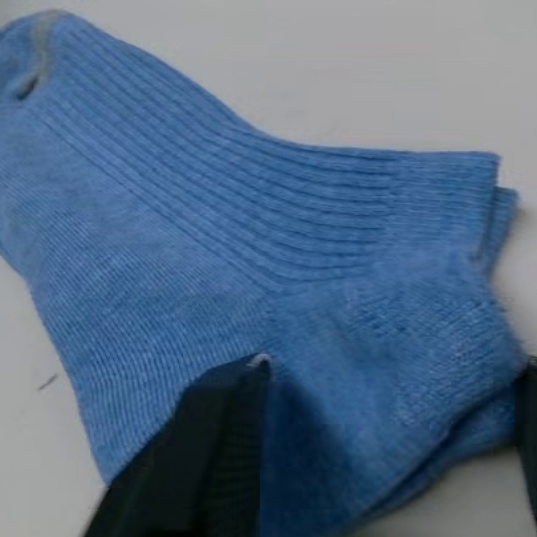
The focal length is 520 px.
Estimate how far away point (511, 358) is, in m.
0.088
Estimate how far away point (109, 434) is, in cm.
10.8
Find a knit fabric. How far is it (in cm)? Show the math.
Position in the image: (180, 241)
Edges: (56, 346), (406, 151)
Apparent span = sqrt((406 - 56)^2 + (346 - 151)^2) = 401 px
Physical span ≈ 9.3 cm
Distance from the camera = focal length * physical span / apparent span = 520 * 9.3 / 401 = 12.1 cm
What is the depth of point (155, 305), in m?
0.119
